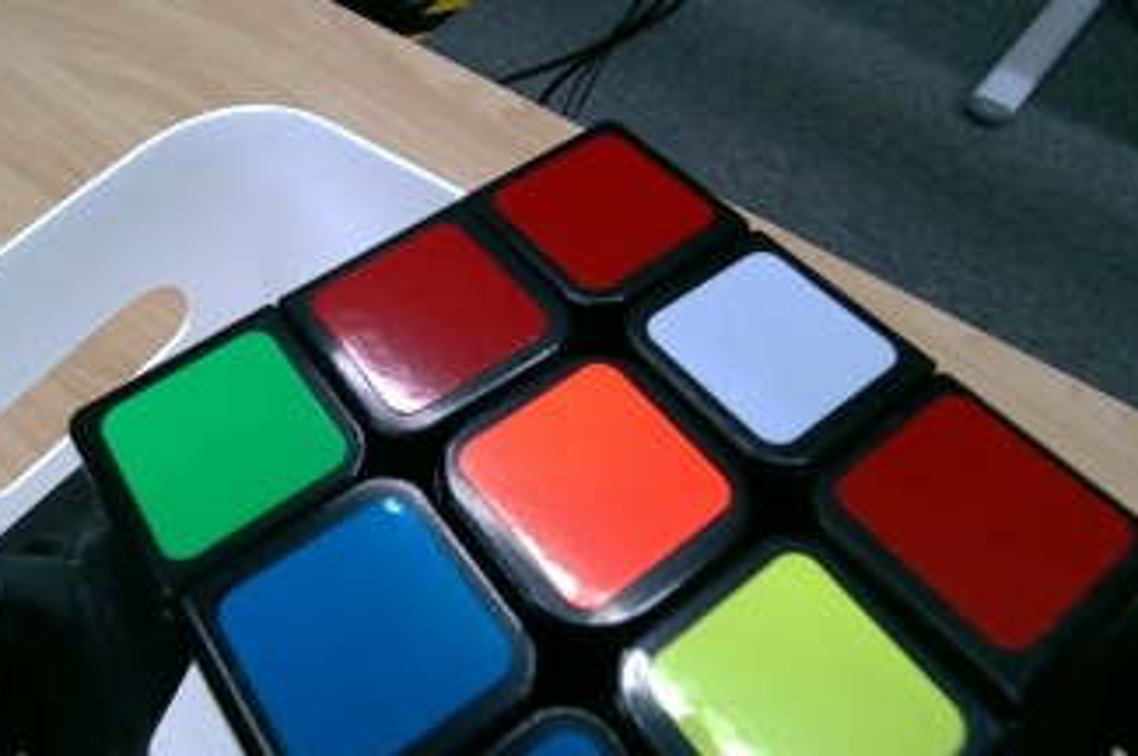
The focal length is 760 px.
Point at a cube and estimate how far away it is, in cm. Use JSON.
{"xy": [593, 481], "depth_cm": 6.9}
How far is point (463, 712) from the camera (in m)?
0.060
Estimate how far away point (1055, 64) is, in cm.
127.9
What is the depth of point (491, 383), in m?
0.075
